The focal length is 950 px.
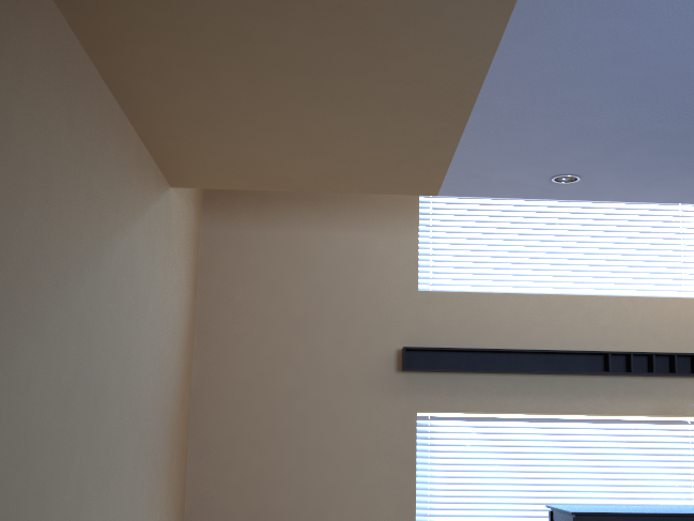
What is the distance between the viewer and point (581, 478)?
29.7 feet

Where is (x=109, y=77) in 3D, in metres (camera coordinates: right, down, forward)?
(-1.30, -1.00, 5.28)

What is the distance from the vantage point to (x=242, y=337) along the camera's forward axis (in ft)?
29.3

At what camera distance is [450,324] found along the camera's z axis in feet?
29.5

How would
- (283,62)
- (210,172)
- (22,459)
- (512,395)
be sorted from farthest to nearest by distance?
(512,395) > (210,172) > (283,62) > (22,459)

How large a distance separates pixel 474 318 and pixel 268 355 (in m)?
1.97

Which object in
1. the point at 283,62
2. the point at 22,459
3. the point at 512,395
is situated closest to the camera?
the point at 22,459

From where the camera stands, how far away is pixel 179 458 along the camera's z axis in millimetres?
8235

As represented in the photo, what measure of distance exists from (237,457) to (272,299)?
1493 millimetres

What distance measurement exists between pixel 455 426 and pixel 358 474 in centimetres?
109

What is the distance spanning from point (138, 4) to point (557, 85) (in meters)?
2.25

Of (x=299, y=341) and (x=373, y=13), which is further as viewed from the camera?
(x=299, y=341)

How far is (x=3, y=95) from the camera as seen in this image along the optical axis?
3804 mm

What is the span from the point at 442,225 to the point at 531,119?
387cm

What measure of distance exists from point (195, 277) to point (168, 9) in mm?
4673

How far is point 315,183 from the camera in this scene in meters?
7.25

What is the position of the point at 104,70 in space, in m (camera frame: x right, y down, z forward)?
(-1.30, -1.02, 5.18)

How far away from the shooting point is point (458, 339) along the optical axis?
8.96 metres

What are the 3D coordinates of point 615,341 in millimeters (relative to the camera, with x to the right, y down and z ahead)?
(2580, 781, 8979)

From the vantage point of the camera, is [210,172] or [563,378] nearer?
[210,172]

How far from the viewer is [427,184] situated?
7189 millimetres

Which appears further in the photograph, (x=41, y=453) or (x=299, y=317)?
(x=299, y=317)

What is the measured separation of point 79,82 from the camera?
4868 millimetres
